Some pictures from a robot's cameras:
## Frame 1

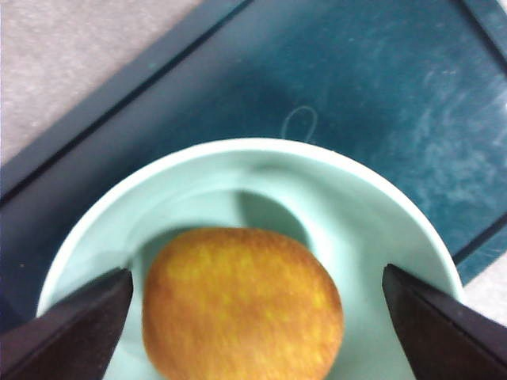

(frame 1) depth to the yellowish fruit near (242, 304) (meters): 0.108
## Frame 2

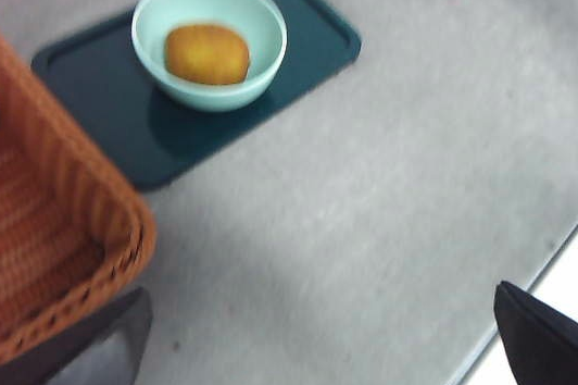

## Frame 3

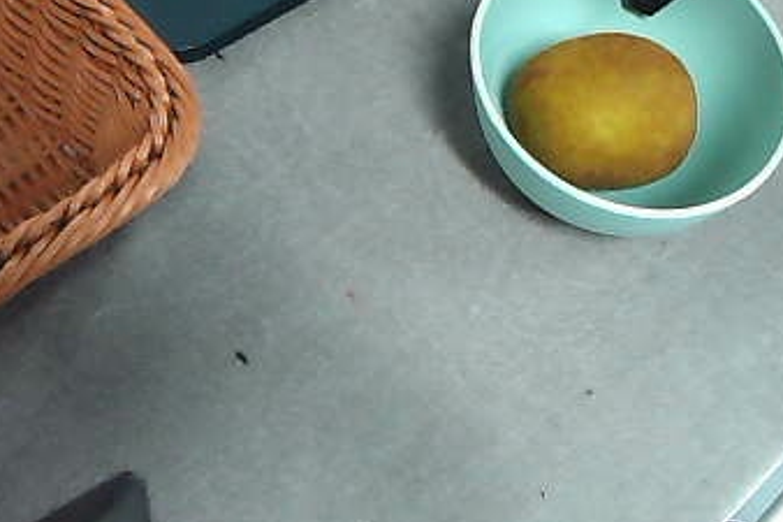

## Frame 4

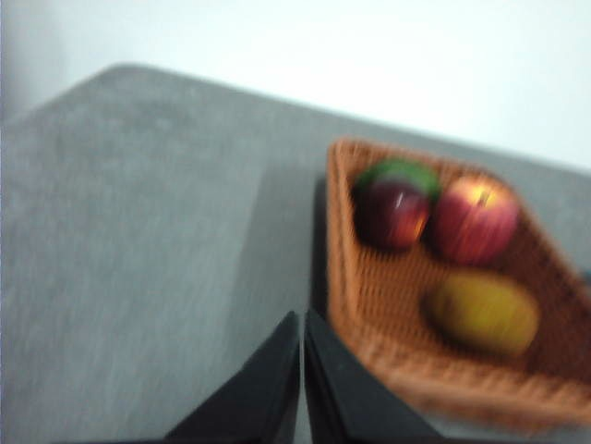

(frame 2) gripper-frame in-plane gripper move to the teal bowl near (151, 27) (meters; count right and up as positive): -0.146, +0.045
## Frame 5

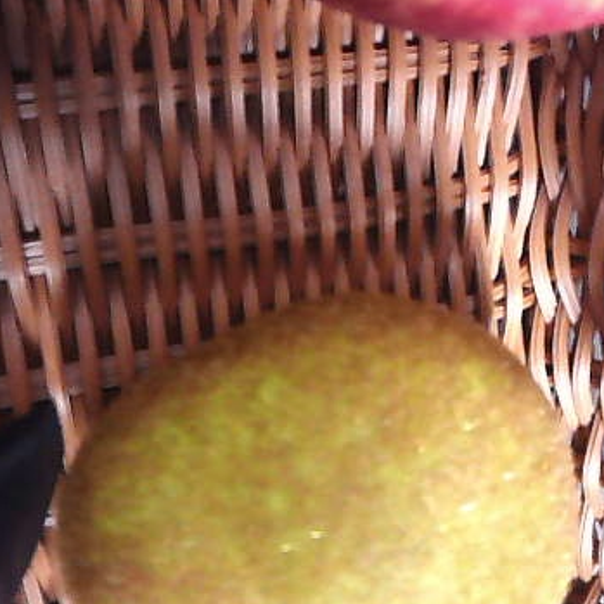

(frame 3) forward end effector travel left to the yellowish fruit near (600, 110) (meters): 0.259
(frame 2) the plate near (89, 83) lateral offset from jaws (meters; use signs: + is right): -0.200
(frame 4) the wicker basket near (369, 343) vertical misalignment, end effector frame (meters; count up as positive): -0.064
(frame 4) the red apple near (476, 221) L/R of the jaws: right
